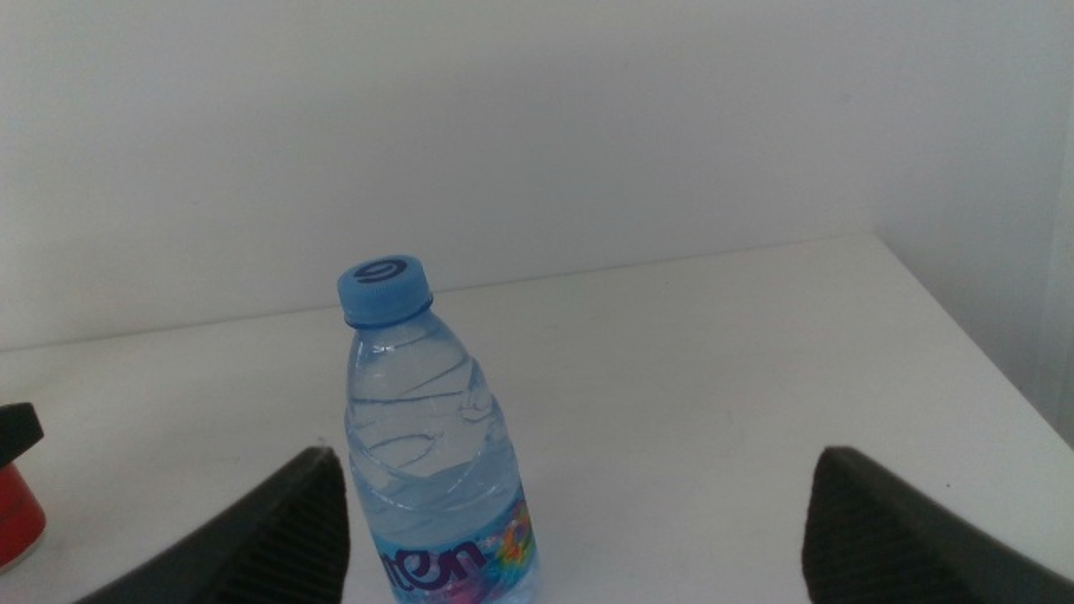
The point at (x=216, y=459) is 0.000 metres above the table.
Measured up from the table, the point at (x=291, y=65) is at 0.206 metres.
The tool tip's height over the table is 0.186 metres.
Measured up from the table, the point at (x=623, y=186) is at 0.071 metres.
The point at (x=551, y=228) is 0.042 metres above the table.
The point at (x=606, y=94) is 0.149 metres above the table.
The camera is 0.265 metres above the table.
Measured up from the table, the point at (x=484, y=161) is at 0.108 metres.
